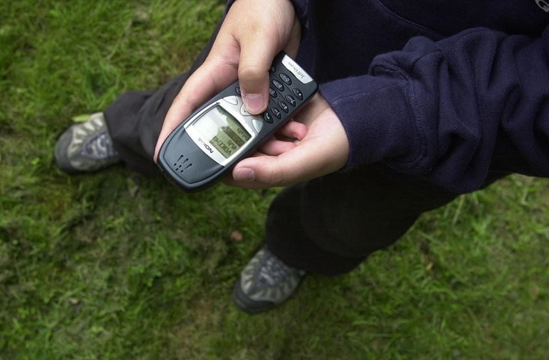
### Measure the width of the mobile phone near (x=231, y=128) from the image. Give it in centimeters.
4.6

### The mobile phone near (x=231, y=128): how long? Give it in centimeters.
12.0

